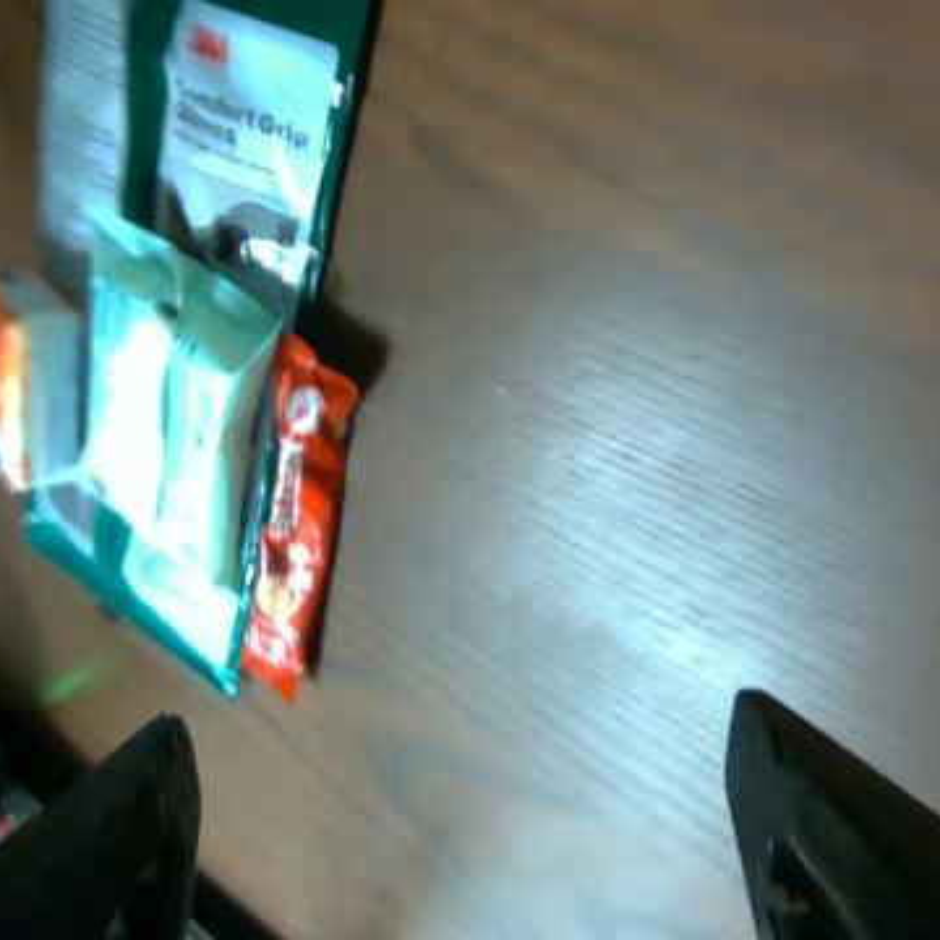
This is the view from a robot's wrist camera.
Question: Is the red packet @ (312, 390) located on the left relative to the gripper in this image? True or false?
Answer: True

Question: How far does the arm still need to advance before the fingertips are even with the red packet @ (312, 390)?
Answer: Around 186 mm to go.

